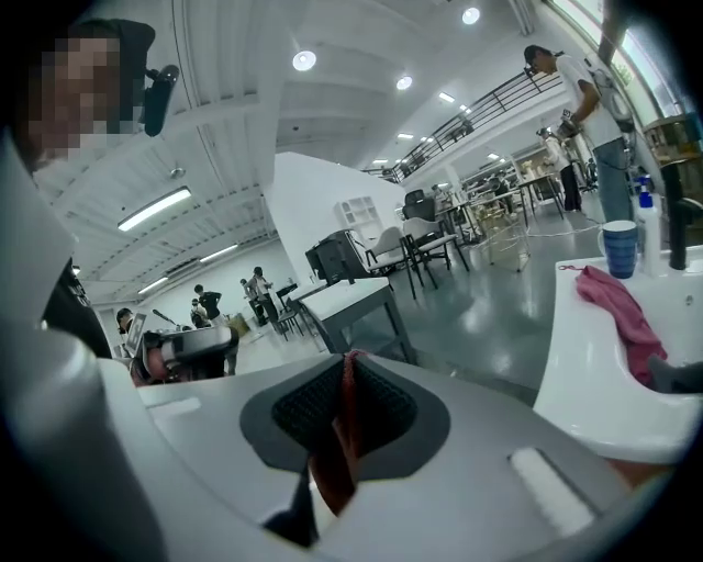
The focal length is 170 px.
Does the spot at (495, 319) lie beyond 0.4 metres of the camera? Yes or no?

yes

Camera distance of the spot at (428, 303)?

about 1.400 metres

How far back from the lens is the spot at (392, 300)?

about 0.876 metres

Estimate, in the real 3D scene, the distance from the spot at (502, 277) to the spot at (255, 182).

about 3.828 metres

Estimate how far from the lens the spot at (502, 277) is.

about 1.168 metres

